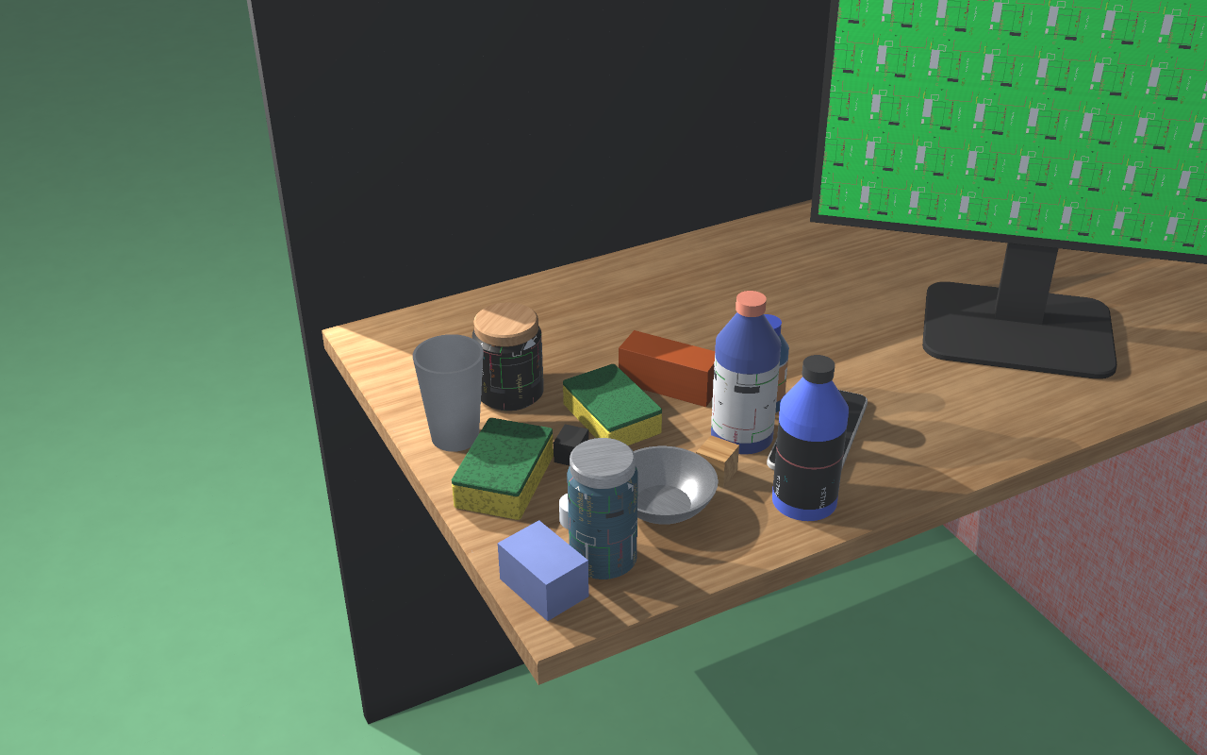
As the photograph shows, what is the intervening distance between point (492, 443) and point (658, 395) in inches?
8.83

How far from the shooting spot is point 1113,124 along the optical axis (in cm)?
142.5

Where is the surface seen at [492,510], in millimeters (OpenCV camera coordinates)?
(-111, 133, 1321)

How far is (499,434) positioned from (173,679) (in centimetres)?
108.1

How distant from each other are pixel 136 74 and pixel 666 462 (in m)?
3.488

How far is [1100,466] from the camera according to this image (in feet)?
6.708

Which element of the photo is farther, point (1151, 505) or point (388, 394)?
point (1151, 505)

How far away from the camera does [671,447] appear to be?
1.359 m

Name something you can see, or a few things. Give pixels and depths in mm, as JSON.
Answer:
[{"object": "jar", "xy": [603, 506], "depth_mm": 1191}, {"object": "bottle", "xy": [746, 377], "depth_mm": 1348}]

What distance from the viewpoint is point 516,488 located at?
130.4cm

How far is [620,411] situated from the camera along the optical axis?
1414 millimetres

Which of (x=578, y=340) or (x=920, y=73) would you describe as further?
(x=578, y=340)

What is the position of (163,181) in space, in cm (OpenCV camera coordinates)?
(-121.5, -54.0, 364.7)

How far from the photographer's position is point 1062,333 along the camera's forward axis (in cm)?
157.6

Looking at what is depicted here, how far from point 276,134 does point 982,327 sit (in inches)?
33.88

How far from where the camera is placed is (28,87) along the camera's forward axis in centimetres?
419.7

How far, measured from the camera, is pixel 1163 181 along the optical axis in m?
1.448
